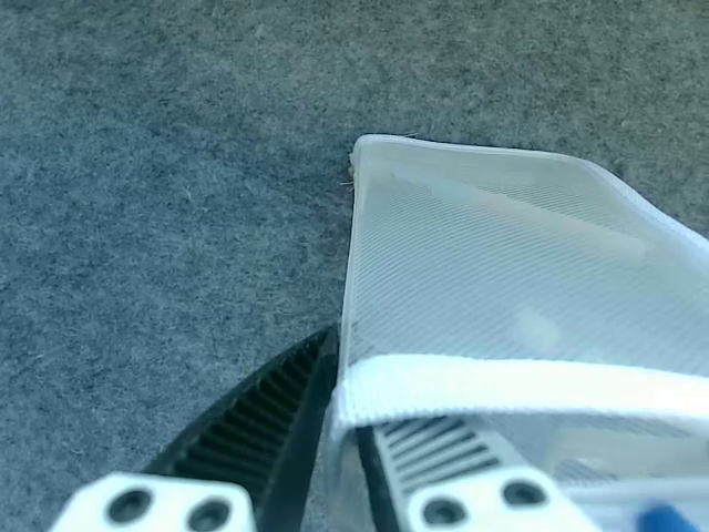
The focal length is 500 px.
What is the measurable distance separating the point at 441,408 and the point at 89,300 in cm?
22.6

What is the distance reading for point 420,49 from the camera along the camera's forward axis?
0.974 feet

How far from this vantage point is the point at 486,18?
0.994ft

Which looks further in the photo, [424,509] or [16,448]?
[16,448]

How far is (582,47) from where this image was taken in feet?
0.987

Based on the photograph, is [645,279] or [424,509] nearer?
[424,509]

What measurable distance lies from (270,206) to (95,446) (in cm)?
14.9

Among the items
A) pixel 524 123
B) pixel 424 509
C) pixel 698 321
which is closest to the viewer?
pixel 424 509

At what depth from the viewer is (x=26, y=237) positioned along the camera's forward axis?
0.268 metres

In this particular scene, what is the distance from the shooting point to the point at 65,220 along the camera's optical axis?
10.64 inches

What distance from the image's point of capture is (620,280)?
0.247 metres

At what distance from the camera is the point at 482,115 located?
28.9 centimetres

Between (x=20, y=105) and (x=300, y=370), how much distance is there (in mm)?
268

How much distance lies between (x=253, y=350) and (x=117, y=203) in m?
0.110

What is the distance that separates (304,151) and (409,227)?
0.079 m

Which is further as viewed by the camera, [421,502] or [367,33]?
[367,33]

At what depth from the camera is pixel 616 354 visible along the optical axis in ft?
0.730

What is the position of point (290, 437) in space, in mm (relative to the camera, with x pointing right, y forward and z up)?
(-12, 95, -33)

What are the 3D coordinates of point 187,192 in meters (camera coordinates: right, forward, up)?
(-0.092, 0.276, 0.039)

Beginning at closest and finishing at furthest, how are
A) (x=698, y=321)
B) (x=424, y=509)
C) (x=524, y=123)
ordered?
(x=424, y=509) < (x=698, y=321) < (x=524, y=123)

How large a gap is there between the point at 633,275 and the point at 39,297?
30.2 centimetres

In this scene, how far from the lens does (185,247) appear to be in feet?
0.884

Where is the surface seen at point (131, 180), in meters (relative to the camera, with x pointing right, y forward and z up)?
(-0.123, 0.276, 0.046)
